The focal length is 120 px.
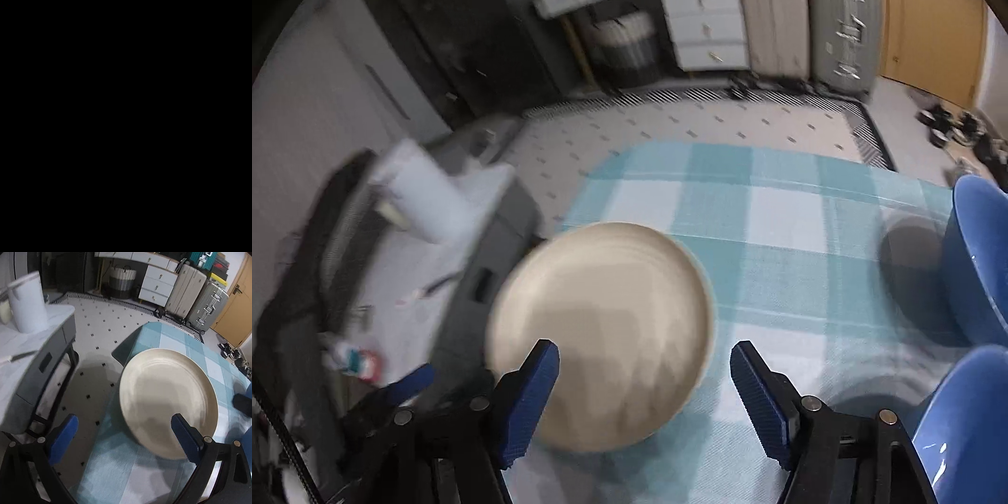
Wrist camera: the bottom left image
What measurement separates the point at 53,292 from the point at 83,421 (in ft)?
6.271

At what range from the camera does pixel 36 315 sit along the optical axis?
30.0cm

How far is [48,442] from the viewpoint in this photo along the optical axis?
59mm

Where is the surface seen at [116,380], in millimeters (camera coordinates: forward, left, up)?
(688, 57, -13)

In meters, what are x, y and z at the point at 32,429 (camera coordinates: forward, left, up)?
(0.435, 0.491, -0.265)

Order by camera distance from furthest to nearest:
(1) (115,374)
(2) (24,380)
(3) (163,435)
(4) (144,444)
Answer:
(1) (115,374)
(2) (24,380)
(3) (163,435)
(4) (144,444)

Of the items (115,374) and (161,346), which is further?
(115,374)

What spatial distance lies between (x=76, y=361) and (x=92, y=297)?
3.511ft

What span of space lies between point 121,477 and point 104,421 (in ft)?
0.281

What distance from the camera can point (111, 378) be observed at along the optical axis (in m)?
0.688

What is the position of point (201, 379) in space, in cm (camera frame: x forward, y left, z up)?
(21.3, -15.8, -0.2)

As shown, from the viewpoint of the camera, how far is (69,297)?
116.4 cm

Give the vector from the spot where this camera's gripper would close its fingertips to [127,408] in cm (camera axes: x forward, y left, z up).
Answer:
(2.0, -0.4, -0.2)

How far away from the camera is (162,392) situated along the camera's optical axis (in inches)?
7.62

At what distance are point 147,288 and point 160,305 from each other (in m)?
0.287

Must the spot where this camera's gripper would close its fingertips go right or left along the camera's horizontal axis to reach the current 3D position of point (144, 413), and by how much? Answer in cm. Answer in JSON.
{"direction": "right", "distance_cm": 2.9}

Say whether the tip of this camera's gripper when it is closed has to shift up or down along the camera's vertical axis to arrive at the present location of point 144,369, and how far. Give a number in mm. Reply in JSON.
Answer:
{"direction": "up", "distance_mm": 51}

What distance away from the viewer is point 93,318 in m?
0.963

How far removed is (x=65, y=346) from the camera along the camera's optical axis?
47.1 centimetres

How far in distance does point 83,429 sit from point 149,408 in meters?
0.463

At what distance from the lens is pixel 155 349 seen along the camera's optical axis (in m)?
0.208

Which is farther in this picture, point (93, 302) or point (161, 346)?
point (93, 302)

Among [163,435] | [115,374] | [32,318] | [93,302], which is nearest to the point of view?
[163,435]

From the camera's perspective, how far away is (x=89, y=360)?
2.359 ft

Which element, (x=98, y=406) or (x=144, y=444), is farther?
(x=98, y=406)

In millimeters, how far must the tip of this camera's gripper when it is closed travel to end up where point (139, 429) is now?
39

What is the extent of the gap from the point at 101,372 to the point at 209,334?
1.720 m
